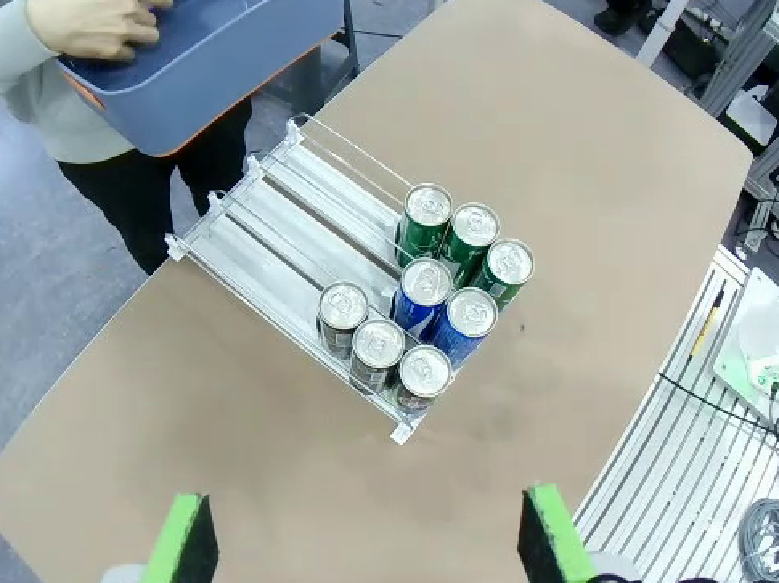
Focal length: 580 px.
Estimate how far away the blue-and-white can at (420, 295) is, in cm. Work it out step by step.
Real span ≈ 4.4 cm
Endpoints: (401, 282), (438, 307)
Apparent span = √((438 - 401)² + (307 - 282)²) = 45 px
Depth = focal length × real span / apparent span = 580 × 4.4 / 45 = 56.7 cm
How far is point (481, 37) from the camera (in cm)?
86.4
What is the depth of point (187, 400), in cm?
65.7
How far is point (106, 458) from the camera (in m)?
0.63
